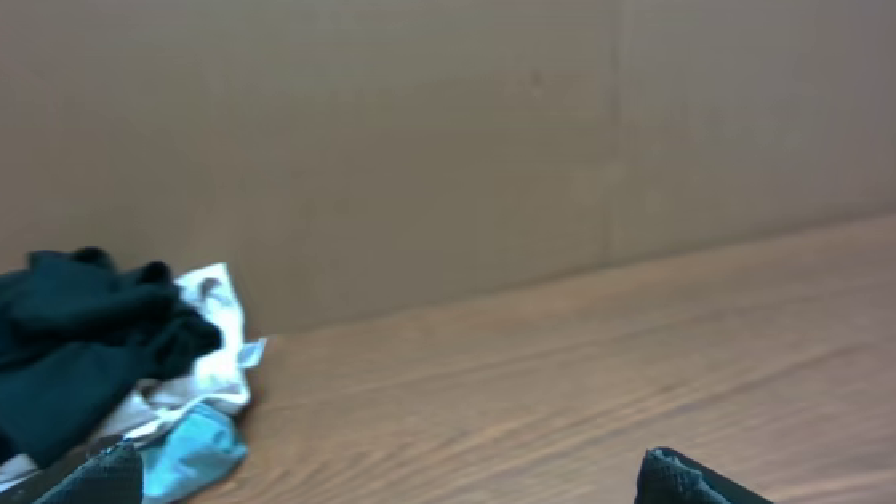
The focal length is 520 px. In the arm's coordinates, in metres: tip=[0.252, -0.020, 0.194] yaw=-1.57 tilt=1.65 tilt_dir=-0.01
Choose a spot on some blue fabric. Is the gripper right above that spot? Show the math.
Blue fabric: pixel (191, 458)
Where the gripper would land: below the image
Error right in the image ~ -0.170 m
Error up in the image ~ 0.228 m
Image right, in the arm's axes = (cos(yaw), sin(yaw)) = (cos(-1.57), sin(-1.57)) = (0.001, -1.000)
Image up, in the arm's axes = (-sin(yaw), cos(yaw)) = (1.000, 0.001)
Move = error right * image right + error up * image up = -0.170 * (0.001, -1.000) + 0.228 * (1.000, 0.001) = (0.228, 0.170) m
Target = tip + move = (0.252, -0.020) + (0.228, 0.170) = (0.480, 0.150) m
Distance to move = sqrt(0.228**2 + 0.170**2) = 0.284 m
Lined up (within 0.02 m)? 0.284 >= 0.02, so no
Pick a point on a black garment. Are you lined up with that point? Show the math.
Black garment: pixel (63, 328)
Where the gripper would land: below the image
Error right in the image ~ -0.246 m
Error up in the image ~ 0.254 m
Image right, in the arm's axes = (cos(yaw), sin(yaw)) = (cos(-1.57), sin(-1.57)) = (0.001, -1.000)
Image up, in the arm's axes = (-sin(yaw), cos(yaw)) = (1.000, 0.001)
Move = error right * image right + error up * image up = -0.246 * (0.001, -1.000) + 0.254 * (1.000, 0.001) = (0.254, 0.246) m
Target = tip + move = (0.252, -0.020) + (0.254, 0.246) = (0.506, 0.226) m
Distance to move = sqrt(0.254**2 + 0.246**2) = 0.354 m
Lined up (within 0.02 m)? 0.354 >= 0.02, so no
